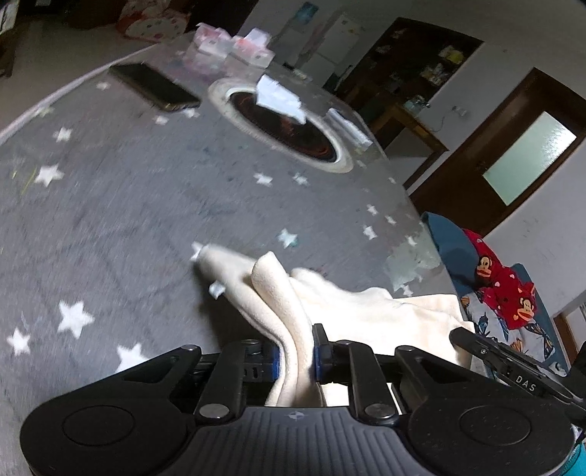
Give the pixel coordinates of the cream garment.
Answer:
[334, 301]

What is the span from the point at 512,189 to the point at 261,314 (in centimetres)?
255.4

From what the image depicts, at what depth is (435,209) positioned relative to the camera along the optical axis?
2476 millimetres

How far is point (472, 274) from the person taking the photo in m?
1.328

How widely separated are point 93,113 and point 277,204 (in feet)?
0.815

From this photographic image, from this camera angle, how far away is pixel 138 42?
85.31 inches

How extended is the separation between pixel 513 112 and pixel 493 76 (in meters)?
0.464

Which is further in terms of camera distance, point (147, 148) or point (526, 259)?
point (526, 259)

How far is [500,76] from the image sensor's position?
5.986ft

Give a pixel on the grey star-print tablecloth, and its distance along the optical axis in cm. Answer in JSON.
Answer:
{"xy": [104, 229], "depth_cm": 17.5}

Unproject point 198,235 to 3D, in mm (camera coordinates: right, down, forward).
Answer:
(-77, -3, 223)

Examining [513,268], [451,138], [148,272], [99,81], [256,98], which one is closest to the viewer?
[148,272]

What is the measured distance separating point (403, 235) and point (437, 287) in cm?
10.9

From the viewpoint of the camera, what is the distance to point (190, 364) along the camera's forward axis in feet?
0.265

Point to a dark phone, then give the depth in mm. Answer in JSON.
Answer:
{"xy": [154, 87], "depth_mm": 330}

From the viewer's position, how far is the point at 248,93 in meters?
0.537

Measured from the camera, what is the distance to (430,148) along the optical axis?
245.7 centimetres

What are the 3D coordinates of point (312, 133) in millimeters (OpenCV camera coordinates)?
(39, -217, 560)

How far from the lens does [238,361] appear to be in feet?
0.277

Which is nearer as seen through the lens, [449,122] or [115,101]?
[115,101]
